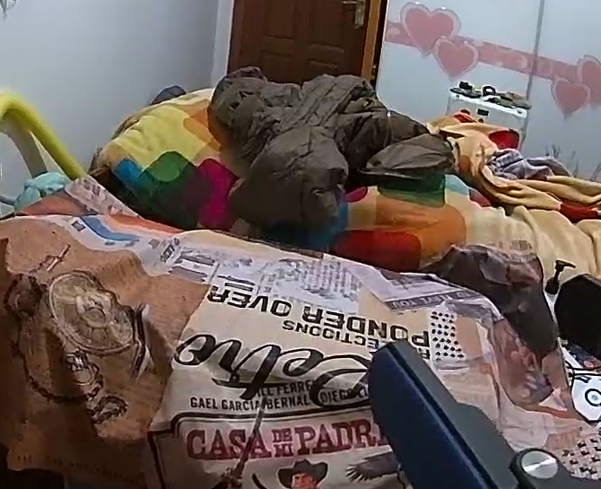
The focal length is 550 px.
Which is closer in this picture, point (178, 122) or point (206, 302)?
point (206, 302)

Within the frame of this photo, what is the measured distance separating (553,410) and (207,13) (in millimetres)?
2939

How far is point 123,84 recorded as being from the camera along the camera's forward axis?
7.388 ft

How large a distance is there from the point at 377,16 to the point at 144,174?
175.8 cm

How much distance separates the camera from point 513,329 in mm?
955

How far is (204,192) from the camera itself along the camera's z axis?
1151mm

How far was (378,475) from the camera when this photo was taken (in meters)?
0.609

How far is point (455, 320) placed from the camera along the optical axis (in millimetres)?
836

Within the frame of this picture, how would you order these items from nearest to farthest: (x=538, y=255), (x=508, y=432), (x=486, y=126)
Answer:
(x=508, y=432), (x=538, y=255), (x=486, y=126)

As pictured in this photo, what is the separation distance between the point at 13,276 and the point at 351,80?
2.763 feet

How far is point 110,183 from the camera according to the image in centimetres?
118.1

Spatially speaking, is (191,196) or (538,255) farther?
(191,196)

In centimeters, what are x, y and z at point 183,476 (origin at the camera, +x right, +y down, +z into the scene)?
(-12.7, 28.5, 62.0)

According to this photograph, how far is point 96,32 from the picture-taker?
1930 mm

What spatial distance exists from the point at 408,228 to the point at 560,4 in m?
1.984

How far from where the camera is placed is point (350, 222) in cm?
105.5

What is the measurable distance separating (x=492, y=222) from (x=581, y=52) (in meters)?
1.866

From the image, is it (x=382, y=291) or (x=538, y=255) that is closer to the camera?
(x=382, y=291)

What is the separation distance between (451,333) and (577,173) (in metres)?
2.181

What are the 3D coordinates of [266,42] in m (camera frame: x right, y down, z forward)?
(-0.170, -1.234, 3.241)

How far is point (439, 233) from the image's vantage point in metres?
1.040

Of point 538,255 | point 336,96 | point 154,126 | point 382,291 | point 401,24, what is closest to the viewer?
point 382,291

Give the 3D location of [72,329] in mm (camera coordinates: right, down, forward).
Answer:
(-277, 110, 633)
